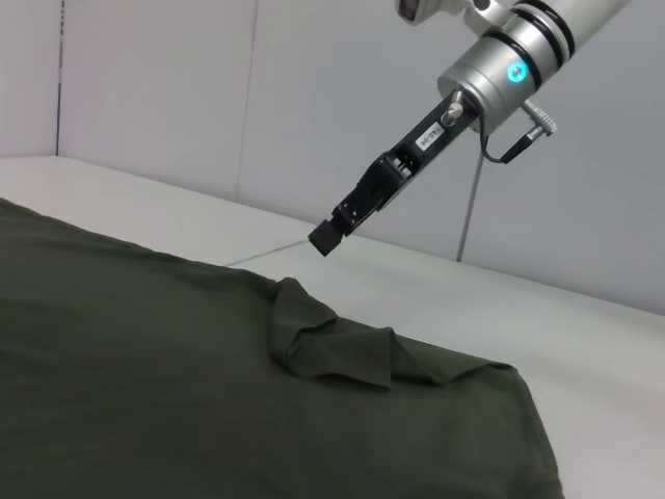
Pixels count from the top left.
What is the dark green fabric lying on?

The dark green fabric is lying on a white surface.

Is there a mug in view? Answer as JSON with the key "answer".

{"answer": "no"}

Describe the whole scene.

A large piece of dark green fabric lies on a white surface, with part of its edge folded and rumpled. A silver and white robot arm with a slim black gripper reaches in from the upper right. Pale panels stand behind the surface.

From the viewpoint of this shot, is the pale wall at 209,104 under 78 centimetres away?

no

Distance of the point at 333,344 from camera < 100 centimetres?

yes

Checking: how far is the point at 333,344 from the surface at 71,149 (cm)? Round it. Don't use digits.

eighty-one centimetres

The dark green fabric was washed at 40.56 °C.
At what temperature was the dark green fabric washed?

The dark green fabric was washed at 40.56 °C.

